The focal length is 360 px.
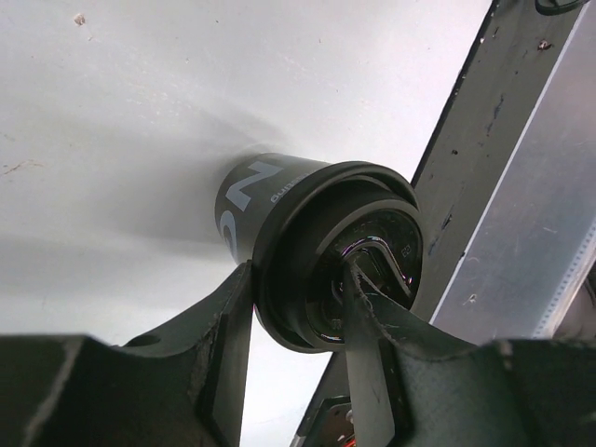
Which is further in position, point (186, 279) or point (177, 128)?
point (186, 279)

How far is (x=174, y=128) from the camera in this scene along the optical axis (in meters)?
0.190

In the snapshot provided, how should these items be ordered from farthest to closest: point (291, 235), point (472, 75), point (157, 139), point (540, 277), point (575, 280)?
1. point (575, 280)
2. point (540, 277)
3. point (472, 75)
4. point (157, 139)
5. point (291, 235)

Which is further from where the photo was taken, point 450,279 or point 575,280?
point 575,280

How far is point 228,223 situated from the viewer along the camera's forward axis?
18.4 centimetres

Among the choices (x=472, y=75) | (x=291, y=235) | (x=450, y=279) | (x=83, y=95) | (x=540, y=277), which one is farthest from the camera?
(x=540, y=277)

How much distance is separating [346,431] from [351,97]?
331 mm

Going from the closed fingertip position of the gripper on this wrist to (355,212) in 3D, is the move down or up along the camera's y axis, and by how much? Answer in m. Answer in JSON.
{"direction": "up", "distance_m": 0.023}

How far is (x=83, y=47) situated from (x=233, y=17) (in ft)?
0.239

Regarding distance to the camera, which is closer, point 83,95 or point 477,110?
point 83,95

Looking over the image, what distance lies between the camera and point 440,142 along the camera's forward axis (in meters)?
0.307

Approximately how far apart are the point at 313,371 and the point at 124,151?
9.55 inches

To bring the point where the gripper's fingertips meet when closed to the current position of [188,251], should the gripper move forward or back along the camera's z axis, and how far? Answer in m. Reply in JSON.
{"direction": "forward", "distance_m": 0.070}

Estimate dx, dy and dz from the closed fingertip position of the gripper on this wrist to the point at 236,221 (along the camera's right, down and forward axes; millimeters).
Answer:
(-30, -20, 26)

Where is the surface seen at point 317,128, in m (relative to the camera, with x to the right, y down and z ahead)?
(0.010, -0.064, 0.238)

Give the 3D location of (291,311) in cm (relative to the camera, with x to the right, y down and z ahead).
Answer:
(-0.4, 3.2, 13.7)

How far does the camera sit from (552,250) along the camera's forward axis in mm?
524

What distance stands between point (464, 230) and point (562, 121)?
17.9 centimetres

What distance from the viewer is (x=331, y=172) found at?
0.465 feet

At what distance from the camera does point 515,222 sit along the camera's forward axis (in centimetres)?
42.8

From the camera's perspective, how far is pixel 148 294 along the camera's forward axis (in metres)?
0.215

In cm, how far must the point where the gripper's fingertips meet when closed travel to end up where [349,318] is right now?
4.3

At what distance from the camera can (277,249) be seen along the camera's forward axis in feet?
0.442

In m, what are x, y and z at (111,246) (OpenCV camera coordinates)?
(-0.102, 0.011, 0.194)

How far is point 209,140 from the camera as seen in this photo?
20.2cm

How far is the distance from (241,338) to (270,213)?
0.164 ft

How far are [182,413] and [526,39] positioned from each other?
0.391m
